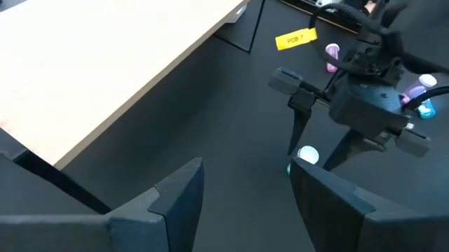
Advance the TCP 300 millimeters along its approach direction: would it remain short of the white cap seen at column 307, row 153? Write 1 for yes and 0 for no.
=> 0
Does the end effector have to travel left to line up with the white cap seen at column 307, row 153? Write 1 for yes and 0 for no.
=> 0
